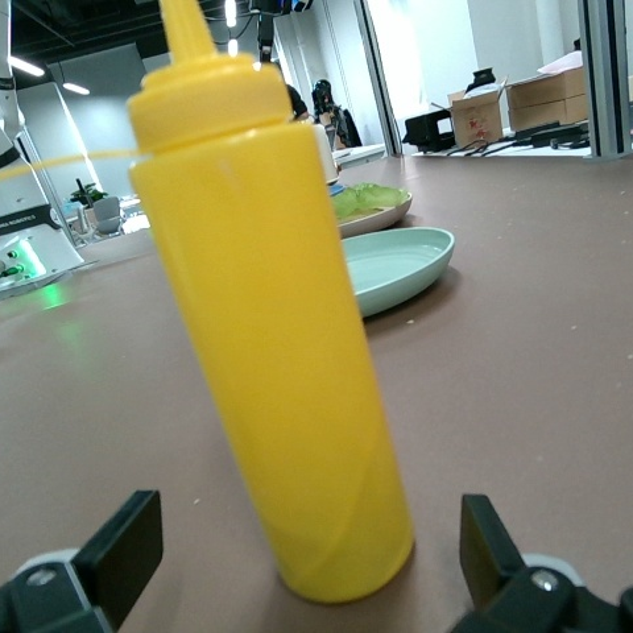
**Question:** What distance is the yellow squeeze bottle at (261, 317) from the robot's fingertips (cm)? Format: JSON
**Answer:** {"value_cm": 7.6}

